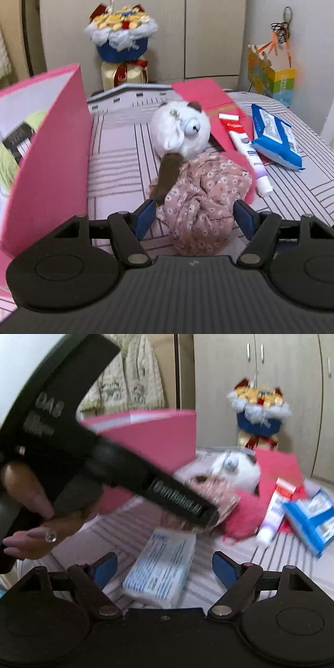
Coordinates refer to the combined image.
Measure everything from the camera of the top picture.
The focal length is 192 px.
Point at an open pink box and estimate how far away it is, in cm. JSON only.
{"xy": [49, 159], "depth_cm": 10.5}
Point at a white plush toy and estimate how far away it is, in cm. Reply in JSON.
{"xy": [180, 131], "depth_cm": 19.1}
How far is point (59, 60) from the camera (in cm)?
65.4
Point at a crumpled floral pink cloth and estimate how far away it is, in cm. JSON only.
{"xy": [203, 203], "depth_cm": 13.8}
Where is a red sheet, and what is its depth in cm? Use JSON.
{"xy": [206, 95], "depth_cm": 29.2}
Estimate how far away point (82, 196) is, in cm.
17.0
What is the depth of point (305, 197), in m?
0.205
